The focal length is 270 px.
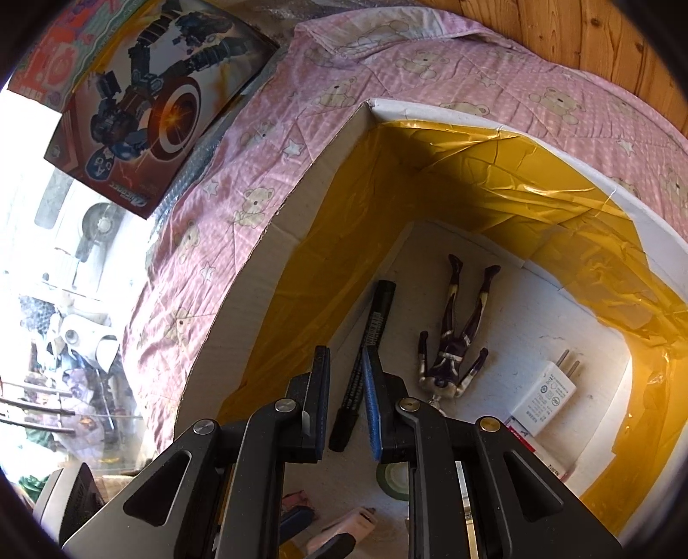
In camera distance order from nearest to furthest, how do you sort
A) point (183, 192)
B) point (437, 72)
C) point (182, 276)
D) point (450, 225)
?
point (450, 225)
point (437, 72)
point (182, 276)
point (183, 192)

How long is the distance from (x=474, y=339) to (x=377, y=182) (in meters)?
0.121

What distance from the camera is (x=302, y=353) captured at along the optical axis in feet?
0.550

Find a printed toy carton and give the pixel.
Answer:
[142, 107]

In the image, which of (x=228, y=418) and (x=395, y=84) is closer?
(x=228, y=418)

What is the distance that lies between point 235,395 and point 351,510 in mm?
147

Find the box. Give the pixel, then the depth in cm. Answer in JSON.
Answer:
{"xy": [275, 240], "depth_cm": 10.8}

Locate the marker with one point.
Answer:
(369,339)

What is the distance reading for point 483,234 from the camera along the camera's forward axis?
0.506 ft

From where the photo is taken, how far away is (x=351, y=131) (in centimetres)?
10.4

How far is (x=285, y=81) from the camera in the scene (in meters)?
0.331

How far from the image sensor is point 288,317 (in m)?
0.141

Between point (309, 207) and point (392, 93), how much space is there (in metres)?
0.258

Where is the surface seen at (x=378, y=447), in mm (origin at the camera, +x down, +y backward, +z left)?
(49, -68, -11)

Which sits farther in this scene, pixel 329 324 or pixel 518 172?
pixel 329 324

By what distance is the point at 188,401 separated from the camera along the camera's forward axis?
0.351 feet

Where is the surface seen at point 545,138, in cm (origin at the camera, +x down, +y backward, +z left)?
(-14.1, -16.7, -19.7)

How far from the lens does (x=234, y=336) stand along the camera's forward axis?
0.380 ft

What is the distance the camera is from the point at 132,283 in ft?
1.309

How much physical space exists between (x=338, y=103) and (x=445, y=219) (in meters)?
0.225
